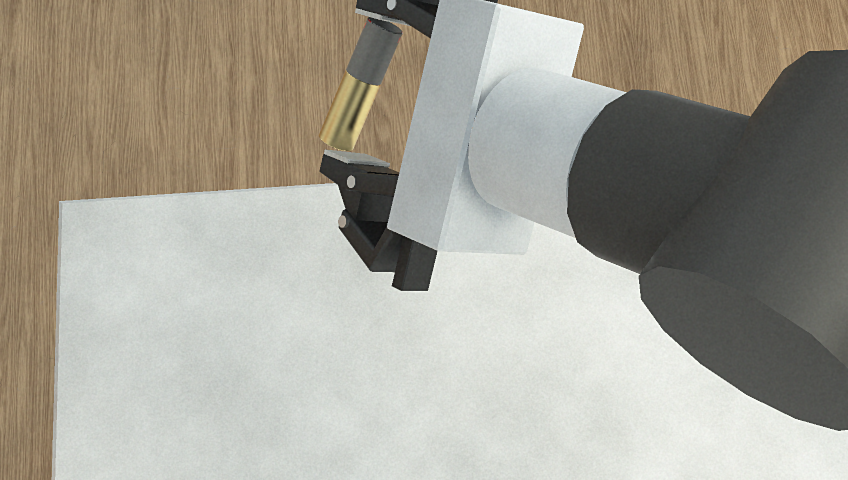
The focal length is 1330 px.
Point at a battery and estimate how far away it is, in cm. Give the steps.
Position in the image: (360, 84)
Opposite edges: (333, 147), (386, 21)
Apparent size = sqrt((386 - 333)**2 + (147 - 21)**2) = 137 px
Real size ~ 5.2 cm
Depth = focal length * real size / apparent size = 1330 * 5.2 / 137 = 50.5 cm
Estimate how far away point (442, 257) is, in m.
0.565
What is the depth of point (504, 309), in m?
0.557
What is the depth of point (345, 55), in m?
1.510
